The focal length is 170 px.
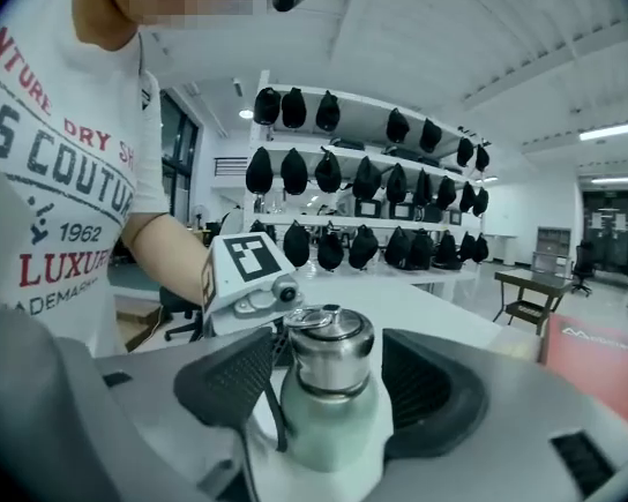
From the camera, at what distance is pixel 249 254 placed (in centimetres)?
16.9

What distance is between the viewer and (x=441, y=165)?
128.5cm

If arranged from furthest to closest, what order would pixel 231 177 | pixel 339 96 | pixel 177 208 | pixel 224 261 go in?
pixel 231 177
pixel 177 208
pixel 339 96
pixel 224 261

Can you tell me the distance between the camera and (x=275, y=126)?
1321mm

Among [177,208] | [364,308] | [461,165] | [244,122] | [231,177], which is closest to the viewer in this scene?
[364,308]

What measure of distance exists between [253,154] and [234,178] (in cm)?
692.0

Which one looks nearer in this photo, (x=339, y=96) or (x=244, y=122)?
(x=339, y=96)

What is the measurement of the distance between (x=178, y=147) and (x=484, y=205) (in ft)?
23.007

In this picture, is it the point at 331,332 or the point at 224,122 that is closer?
the point at 331,332

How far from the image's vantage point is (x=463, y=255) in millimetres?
1149

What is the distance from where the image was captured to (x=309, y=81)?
157.6 centimetres

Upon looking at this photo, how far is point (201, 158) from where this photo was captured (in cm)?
517.6

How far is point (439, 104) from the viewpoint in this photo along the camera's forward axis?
5.070 feet

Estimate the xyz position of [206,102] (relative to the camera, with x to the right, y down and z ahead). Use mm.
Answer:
(-3391, -4476, 3860)

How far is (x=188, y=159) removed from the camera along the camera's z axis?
4.889 meters

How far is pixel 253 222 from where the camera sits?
0.936m

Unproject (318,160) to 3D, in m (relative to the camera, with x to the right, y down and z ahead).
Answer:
(0.021, -0.577, 1.037)

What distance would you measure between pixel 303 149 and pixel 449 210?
4.562 ft

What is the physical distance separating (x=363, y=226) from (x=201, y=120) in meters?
6.917

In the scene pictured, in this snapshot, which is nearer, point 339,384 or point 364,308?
point 339,384

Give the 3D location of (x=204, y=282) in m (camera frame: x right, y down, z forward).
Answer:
(-0.113, 0.033, 0.166)

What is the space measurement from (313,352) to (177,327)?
211.5 cm

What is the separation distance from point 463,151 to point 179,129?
6.847 metres
